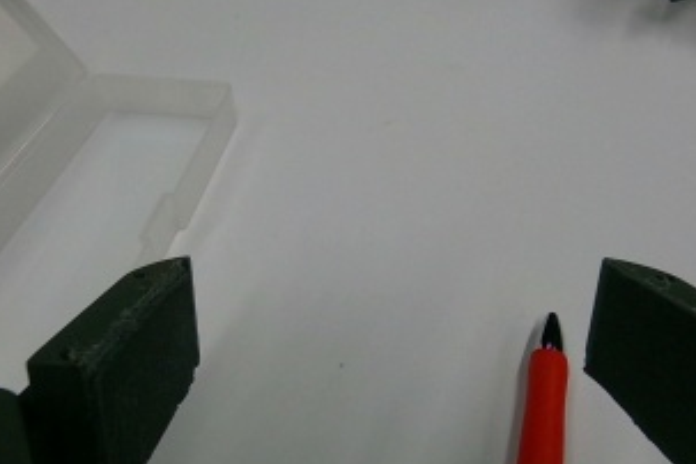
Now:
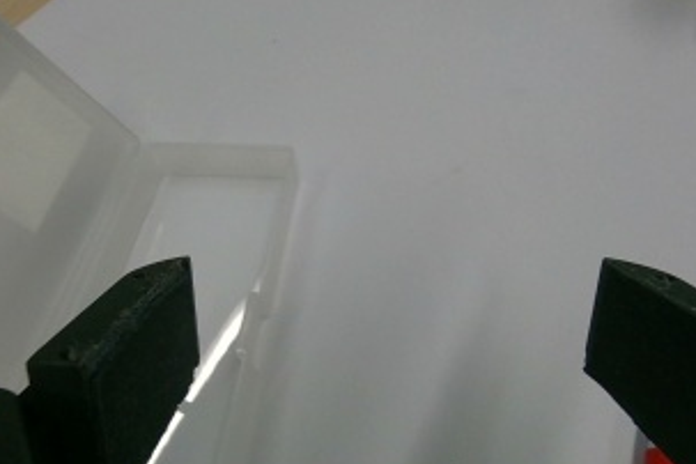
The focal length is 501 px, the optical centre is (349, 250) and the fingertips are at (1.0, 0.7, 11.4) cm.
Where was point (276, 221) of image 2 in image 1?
[203, 146]
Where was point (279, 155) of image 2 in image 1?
[215, 92]
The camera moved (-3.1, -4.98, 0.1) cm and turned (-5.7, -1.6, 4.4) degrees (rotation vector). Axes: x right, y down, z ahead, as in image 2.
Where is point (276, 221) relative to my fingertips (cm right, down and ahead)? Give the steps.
Same point in image 1: (203, 146)
Lens distortion: small
With the camera's turn undone = (203, 146) rotated by (5.7, 1.6, -4.4) degrees = (205, 105)
Disparity in y = 105 − 221 = -116 px
Pixels from centre = 105 − 250 = -145 px
Depth = (focal length × move down − pixels from centre × move ahead) ÷ disparity = (501 × (-4.98) − (-145) × 0.1) ÷ (-116) = (-2494.98 − (-14.5)) ÷ (-116) = -2480.48 ÷ (-116) = 21.4 cm
Right of the camera = (x − centre x) × depth ÷ focal length = (276 − 349) × 21.4 ÷ 501 = -3.1 cm
Down from the camera = (y − centre y) × depth ÷ focal length = (221 − 250) × 21.4 ÷ 501 = -1.2 cm
From the fingertips = (right, down, depth) − fingertips = (-3.1, -1.2, 21.4) − (1.0, 0.7, 11.4) = (-4.1, -1.9, 10.0) cm
Is that point where the fingertips would close? no
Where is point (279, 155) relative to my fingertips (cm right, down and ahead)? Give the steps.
Same point in image 1: (215, 92)
Lens distortion: small
With the camera's turn undone = (215, 92) rotated by (5.7, 1.6, -4.4) degrees = (211, 47)
Disparity in y = 47 − 155 = -108 px
Pixels from centre = 47 − 250 = -203 px
Depth = (focal length × move down − pixels from centre × move ahead) ÷ disparity = (501 × (-4.98) − (-203) × 0.1) ÷ (-108) = (-2494.98 − (-20.3)) ÷ (-108) = -2474.68 ÷ (-108) = 22.9 cm
Right of the camera = (x − centre x) × depth ÷ focal length = (279 − 349) × 22.9 ÷ 501 = -3.2 cm
Down from the camera = (y − centre y) × depth ÷ focal length = (155 − 250) × 22.9 ÷ 501 = -4.3 cm
From the fingertips = (right, down, depth) − fingertips = (-3.2, -4.3, 22.9) − (1.0, 0.7, 11.4) = (-4.2, -5.0, 11.5) cm
Is that point where the fingertips would close? no
